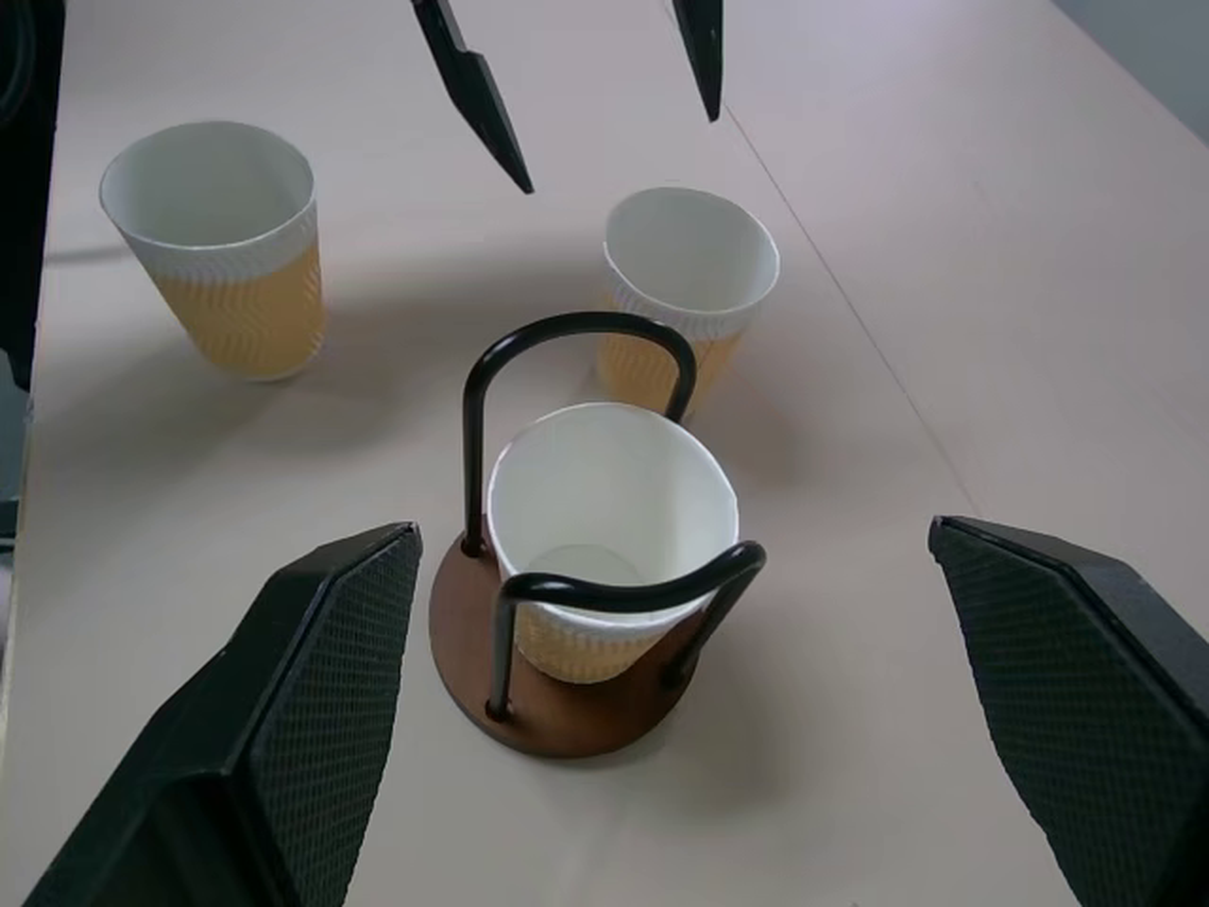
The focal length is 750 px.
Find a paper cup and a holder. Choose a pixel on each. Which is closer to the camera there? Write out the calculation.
Paper cup: at (208, 199), depth ≈ 29.5 cm
Holder: at (543, 717), depth ≈ 25.5 cm
Depths: 25.5 < 29.5
Answer: holder
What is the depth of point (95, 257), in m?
0.34
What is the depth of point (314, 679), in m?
0.07
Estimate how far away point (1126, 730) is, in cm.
6.6
